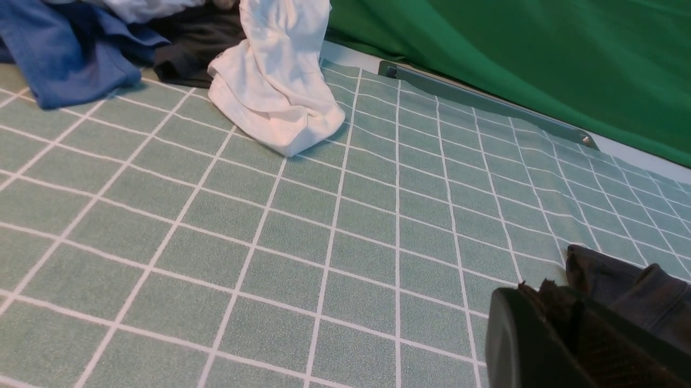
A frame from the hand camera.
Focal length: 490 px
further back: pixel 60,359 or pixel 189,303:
pixel 189,303
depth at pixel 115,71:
39.6 centimetres
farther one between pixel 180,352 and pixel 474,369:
pixel 474,369
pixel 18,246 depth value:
26.0 centimetres
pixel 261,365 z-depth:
24.9 centimetres
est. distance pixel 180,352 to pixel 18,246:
10.6 centimetres
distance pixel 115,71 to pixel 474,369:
35.0 centimetres
